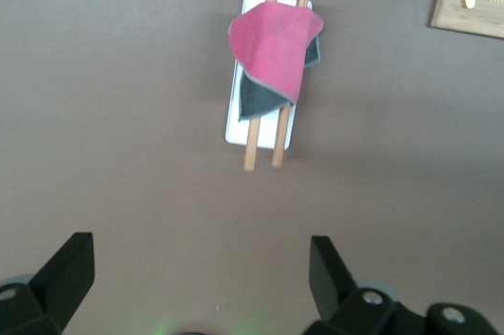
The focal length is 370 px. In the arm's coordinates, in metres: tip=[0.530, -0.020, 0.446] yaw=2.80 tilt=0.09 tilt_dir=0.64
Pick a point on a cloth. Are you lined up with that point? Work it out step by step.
Cloth: at (274, 44)
Where the gripper would land: (233, 111)
Error right in the picture ≈ 0.056 m
Error up in the picture ≈ 0.103 m
Picture right, in the arm's axes = (cos(yaw), sin(yaw)) = (cos(2.80), sin(2.80)) = (-0.942, 0.335)
Picture up, in the arm's axes = (-sin(yaw), cos(yaw)) = (-0.335, -0.942)
Move = error right × picture right + error up × picture up = 0.056 × (-0.942, 0.335) + 0.103 × (-0.335, -0.942) = (-0.087, -0.078) m
Target = tip + move = (0.530, -0.020) + (-0.087, -0.078) = (0.443, -0.098) m
Distance to move = √((-0.087)² + (-0.078)²) = 0.117 m
Lined up (within 0.02 m)? 0.117 ≥ 0.02, so no
